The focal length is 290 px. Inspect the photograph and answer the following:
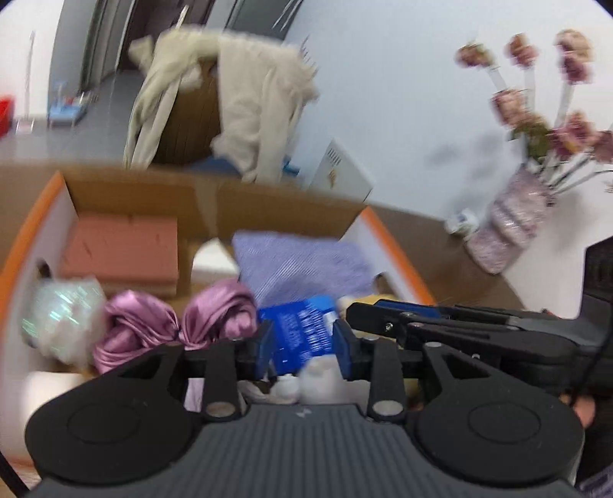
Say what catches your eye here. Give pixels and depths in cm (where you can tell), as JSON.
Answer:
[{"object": "blue plastic packet", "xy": [302, 333], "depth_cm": 21.2}, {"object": "open cardboard box", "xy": [385, 246], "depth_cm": 29.4}, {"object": "shiny clear bag", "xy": [61, 310]}, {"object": "pink foam block", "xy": [122, 249], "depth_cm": 19.7}]

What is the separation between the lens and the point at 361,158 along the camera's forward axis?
1.127 meters

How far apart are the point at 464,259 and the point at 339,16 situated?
166.8 cm

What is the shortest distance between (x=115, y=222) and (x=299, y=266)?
0.175m

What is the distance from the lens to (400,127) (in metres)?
0.927

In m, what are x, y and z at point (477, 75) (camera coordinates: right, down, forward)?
(0.516, -0.540, 0.612)

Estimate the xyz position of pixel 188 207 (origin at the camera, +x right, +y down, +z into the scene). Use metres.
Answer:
(-0.111, -0.045, 0.251)

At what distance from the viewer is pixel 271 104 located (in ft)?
2.518

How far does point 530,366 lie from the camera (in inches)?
3.40

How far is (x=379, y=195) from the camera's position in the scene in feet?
3.373

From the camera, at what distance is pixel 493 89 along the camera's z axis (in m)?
0.574

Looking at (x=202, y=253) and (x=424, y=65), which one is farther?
(x=424, y=65)

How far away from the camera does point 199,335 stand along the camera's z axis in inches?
6.47

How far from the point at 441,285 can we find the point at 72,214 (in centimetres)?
48.9

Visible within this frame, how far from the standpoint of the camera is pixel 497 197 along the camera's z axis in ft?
1.663

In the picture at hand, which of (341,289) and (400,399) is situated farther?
(341,289)

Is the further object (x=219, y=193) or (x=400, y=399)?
(x=219, y=193)

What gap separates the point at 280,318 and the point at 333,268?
9.2cm
